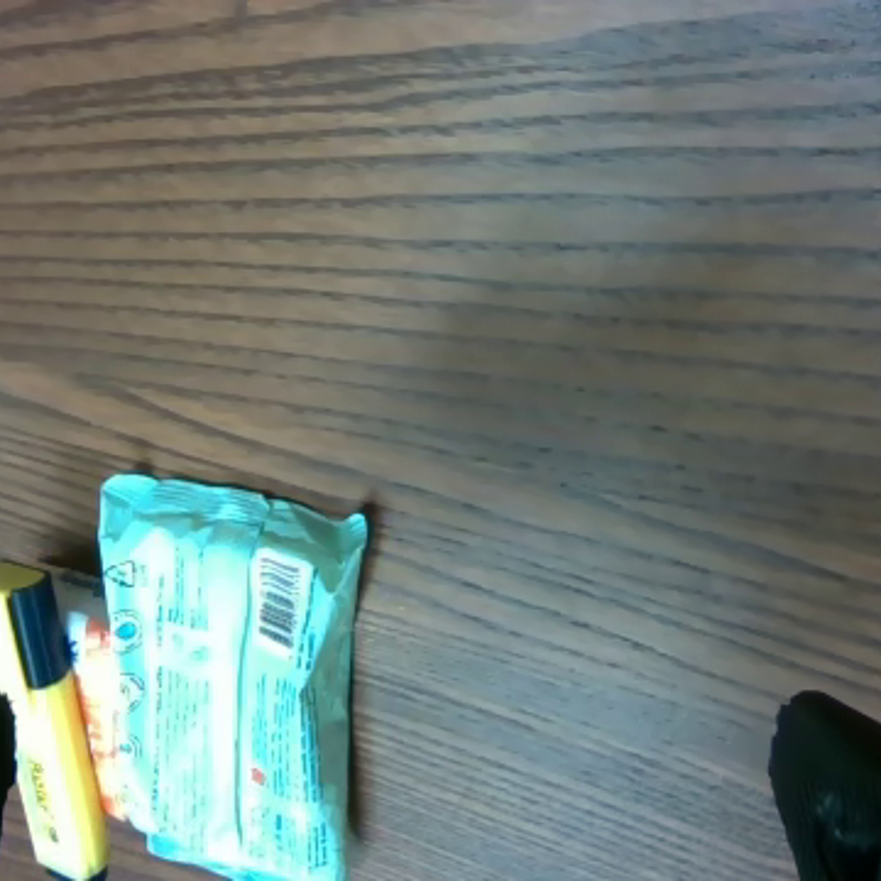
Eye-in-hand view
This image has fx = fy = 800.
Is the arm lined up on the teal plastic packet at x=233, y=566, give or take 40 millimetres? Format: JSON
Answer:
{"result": false}
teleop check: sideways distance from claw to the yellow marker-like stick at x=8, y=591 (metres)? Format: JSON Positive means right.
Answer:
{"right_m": -0.11}
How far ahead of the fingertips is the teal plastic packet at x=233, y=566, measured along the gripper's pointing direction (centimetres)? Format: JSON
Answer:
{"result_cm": 11}
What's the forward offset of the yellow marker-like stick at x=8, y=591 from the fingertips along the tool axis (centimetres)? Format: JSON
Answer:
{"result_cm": 11}
